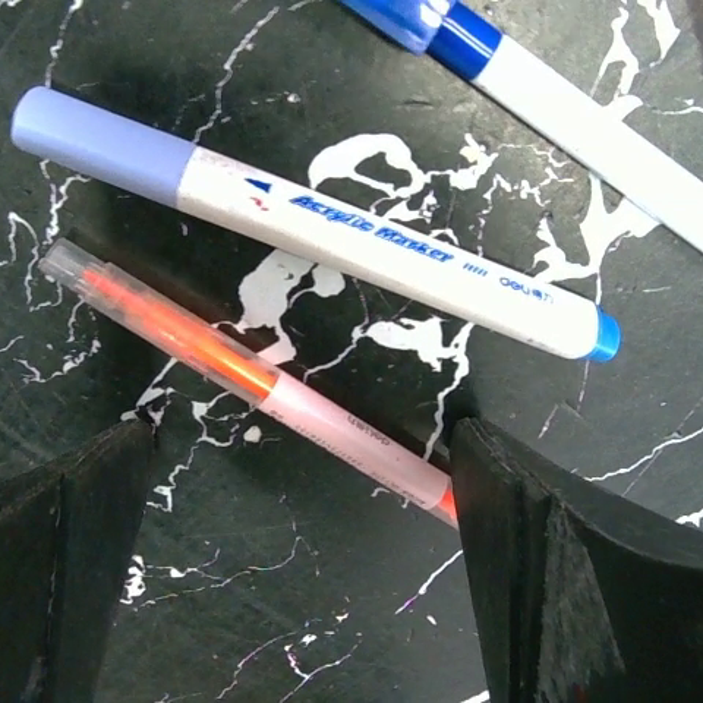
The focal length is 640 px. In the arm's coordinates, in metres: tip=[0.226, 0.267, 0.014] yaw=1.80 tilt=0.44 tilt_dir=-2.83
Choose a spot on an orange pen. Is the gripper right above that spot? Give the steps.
Orange pen: at (299, 396)
Spot straight below the gripper: (299, 431)
Offset right in the picture ≈ 0.001 m
Offset up in the picture ≈ 0.013 m
Picture right, in the arm's axes = (cos(yaw), sin(yaw)) = (cos(1.80), sin(1.80)) = (-0.227, 0.974)
Picture up, in the arm's axes = (-sin(yaw), cos(yaw)) = (-0.974, -0.227)
Move = offset right × picture right + offset up × picture up = 0.001 × (-0.227, 0.974) + 0.013 × (-0.974, -0.227) = (-0.013, -0.002) m
Goal = tip + move = (0.226, 0.267) + (-0.013, -0.002) = (0.213, 0.265) m
Distance to move = √((-0.013)² + (-0.002)²) = 0.013 m
Lined up (within 0.02 m)? 0.013 < 0.02, so yes
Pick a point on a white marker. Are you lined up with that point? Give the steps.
White marker: at (372, 249)
Spot straight below the gripper: (299, 431)
Offset right in the picture ≈ 0.016 m
Offset up in the picture ≈ 0.046 m
Picture right, in the arm's axes = (cos(yaw), sin(yaw)) = (cos(1.80), sin(1.80)) = (-0.227, 0.974)
Picture up, in the arm's axes = (-sin(yaw), cos(yaw)) = (-0.974, -0.227)
Move = offset right × picture right + offset up × picture up = 0.016 × (-0.227, 0.974) + 0.046 × (-0.974, -0.227) = (-0.048, 0.005) m
Goal = tip + move = (0.226, 0.267) + (-0.048, 0.005) = (0.178, 0.272) m
Distance to move = √((-0.048)² + 0.005²) = 0.048 m
Lined up (within 0.02 m)? 0.048 ≥ 0.02, so no
